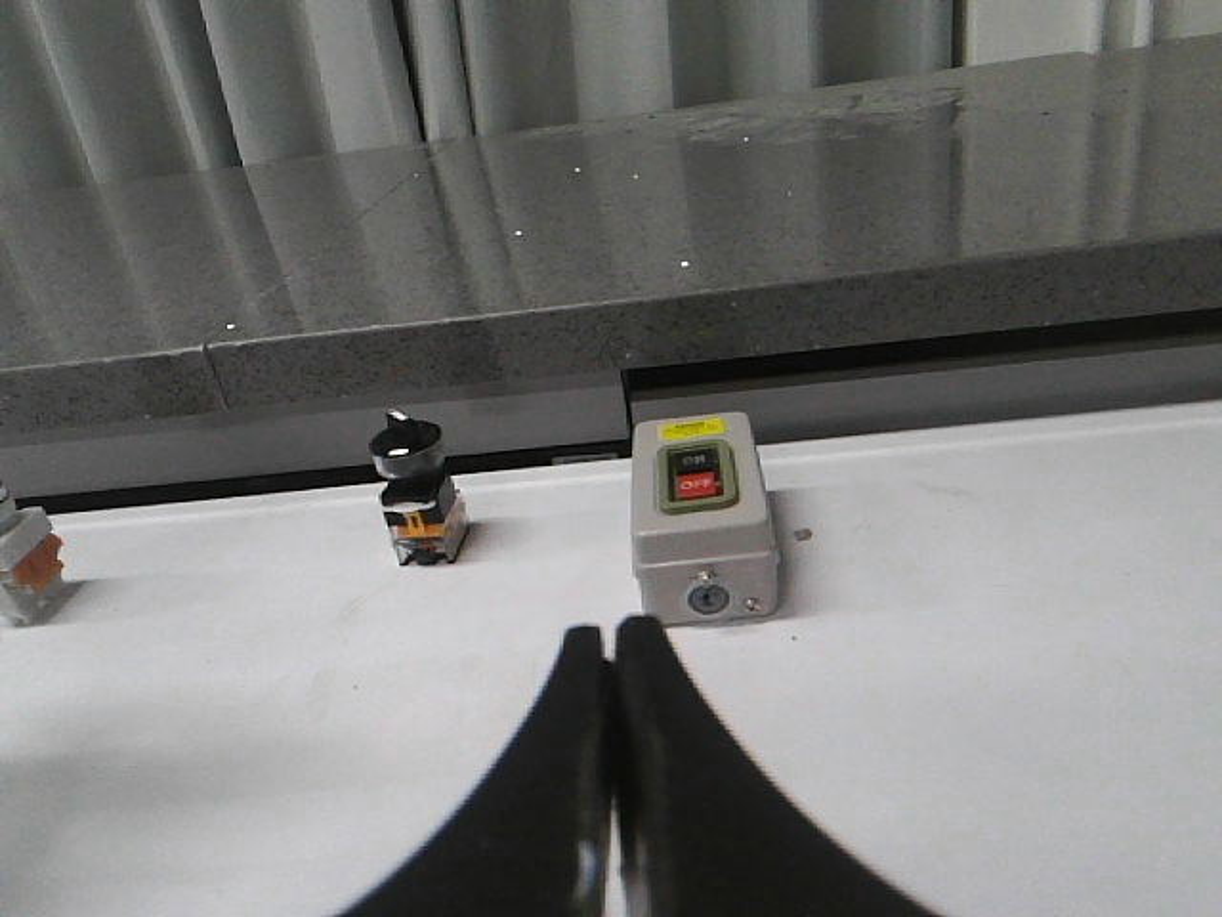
Operator: Can you tell whether the grey switch box at (707,554) is broader than 30 mm?
Robot: yes
